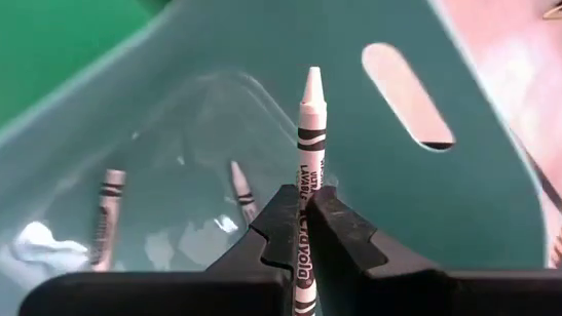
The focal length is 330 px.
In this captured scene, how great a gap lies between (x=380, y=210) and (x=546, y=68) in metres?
2.27

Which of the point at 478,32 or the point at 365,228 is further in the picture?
the point at 478,32

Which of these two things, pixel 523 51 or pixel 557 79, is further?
pixel 557 79

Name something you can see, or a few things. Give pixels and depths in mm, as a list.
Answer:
- grey-white crayon [308, 160]: 99 mm

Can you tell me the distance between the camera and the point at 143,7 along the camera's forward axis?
183mm

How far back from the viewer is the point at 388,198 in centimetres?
19.6

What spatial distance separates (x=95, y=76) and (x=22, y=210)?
0.10 m

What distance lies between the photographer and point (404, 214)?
19.2cm

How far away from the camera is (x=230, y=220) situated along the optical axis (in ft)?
0.67

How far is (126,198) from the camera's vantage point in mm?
177

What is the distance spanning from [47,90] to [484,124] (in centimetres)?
20.4

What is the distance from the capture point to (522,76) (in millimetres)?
1786

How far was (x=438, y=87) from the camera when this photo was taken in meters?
0.14

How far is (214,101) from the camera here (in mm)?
195

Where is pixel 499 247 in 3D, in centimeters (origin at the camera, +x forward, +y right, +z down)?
(15.6, 10.1, 4.1)

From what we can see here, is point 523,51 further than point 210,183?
Yes

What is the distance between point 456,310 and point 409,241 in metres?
0.17

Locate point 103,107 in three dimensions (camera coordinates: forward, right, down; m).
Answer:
(0.143, -0.077, -0.022)
